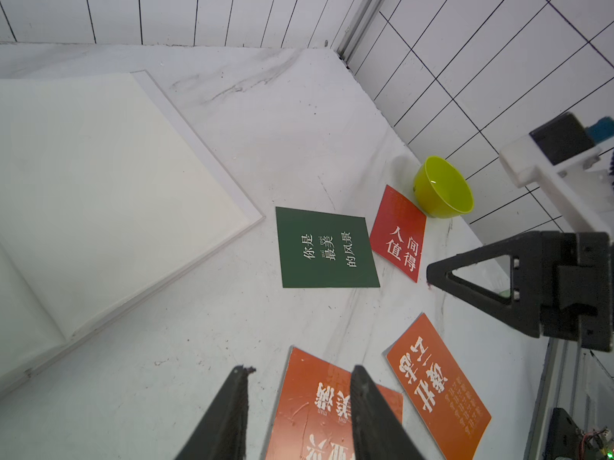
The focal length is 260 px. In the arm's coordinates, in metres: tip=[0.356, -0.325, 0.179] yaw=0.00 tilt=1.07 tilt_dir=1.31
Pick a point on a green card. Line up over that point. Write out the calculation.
Green card: pixel (325, 251)
Going straight down, the gripper lands at: (214, 389)
Error right in the picture ≈ 0.118 m
Error up in the picture ≈ 0.146 m
Picture right, in the arm's axes = (cos(yaw), sin(yaw)) = (cos(0.00), sin(0.00)) = (1.000, 0.000)
Picture up, in the arm's axes = (-sin(yaw), cos(yaw)) = (0.000, 1.000)
Move = error right × picture right + error up × picture up = 0.118 × (1.000, 0.000) + 0.146 × (0.000, 1.000) = (0.118, 0.146) m
New position = tip + move = (0.356, -0.325) + (0.118, 0.146) = (0.474, -0.179) m
Length of the move = √(0.118² + 0.146²) = 0.188 m
Lined up to begin with (within 0.02 m)? 0.188 ≥ 0.02, so no
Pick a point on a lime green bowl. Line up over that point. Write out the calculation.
Lime green bowl: pixel (443, 205)
Going straight down, the gripper lands at: (214, 389)
Error right in the picture ≈ 0.319 m
Error up in the picture ≈ 0.244 m
Picture right, in the arm's axes = (cos(yaw), sin(yaw)) = (cos(0.00), sin(0.00)) = (1.000, 0.000)
Picture up, in the arm's axes = (-sin(yaw), cos(yaw)) = (0.000, 1.000)
Move = error right × picture right + error up × picture up = 0.319 × (1.000, 0.000) + 0.244 × (0.000, 1.000) = (0.319, 0.244) m
New position = tip + move = (0.356, -0.325) + (0.319, 0.244) = (0.675, -0.081) m
Length of the move = √(0.319² + 0.244²) = 0.402 m
Lined up to begin with (within 0.02 m)? 0.402 ≥ 0.02, so no
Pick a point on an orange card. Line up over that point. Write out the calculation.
Orange card: pixel (451, 408)
Going straight down, the gripper lands at: (214, 389)
Error right in the picture ≈ 0.281 m
Error up in the picture ≈ -0.016 m
Picture right, in the arm's axes = (cos(yaw), sin(yaw)) = (cos(0.00), sin(0.00)) = (1.000, 0.000)
Picture up, in the arm's axes = (-sin(yaw), cos(yaw)) = (0.000, 1.000)
Move = error right × picture right + error up × picture up = 0.281 × (1.000, 0.000) + (-0.016) × (0.000, 1.000) = (0.281, -0.016) m
New position = tip + move = (0.356, -0.325) + (0.281, -0.016) = (0.637, -0.341) m
Length of the move = √(0.281² + (-0.016)²) = 0.281 m
Lined up to begin with (within 0.02 m)? 0.281 ≥ 0.02, so no
